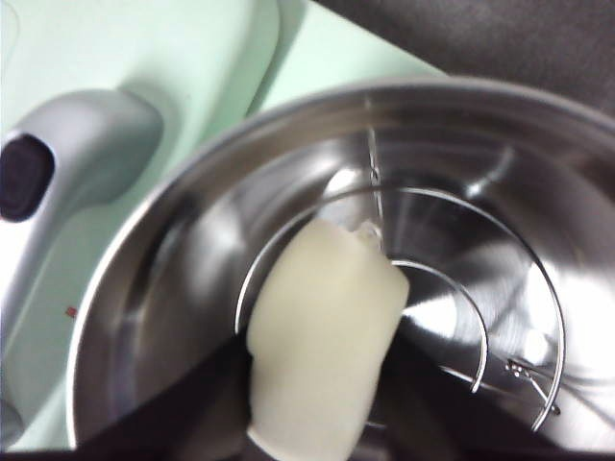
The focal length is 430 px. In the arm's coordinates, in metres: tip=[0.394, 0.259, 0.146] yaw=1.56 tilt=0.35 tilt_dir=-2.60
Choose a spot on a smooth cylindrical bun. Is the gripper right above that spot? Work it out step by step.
Smooth cylindrical bun: pixel (321, 351)
Going straight down, the gripper lands at: (318, 333)
Offset right in the image ≈ 0.006 m
Offset up in the image ≈ 0.006 m (measured in the arm's xy plane; from this camera angle, the point appears below the landing spot)
Image right, in the arm's axes = (cos(yaw), sin(yaw)) = (cos(1.56), sin(1.56)) = (0.011, 1.000)
Image up, in the arm's axes = (-sin(yaw), cos(yaw)) = (-1.000, 0.011)
Move = offset right · image right + offset up · image up = 0.006 · (0.011, 1.000) + 0.006 · (-1.000, 0.011) = (-0.006, 0.006) m
New position = tip + move = (0.394, 0.259) + (-0.006, 0.006) = (0.388, 0.265) m
Distance to move = √((-0.006)² + 0.006²) = 0.008 m
Lined up (within 0.02 m)? 0.008 < 0.02, so yes
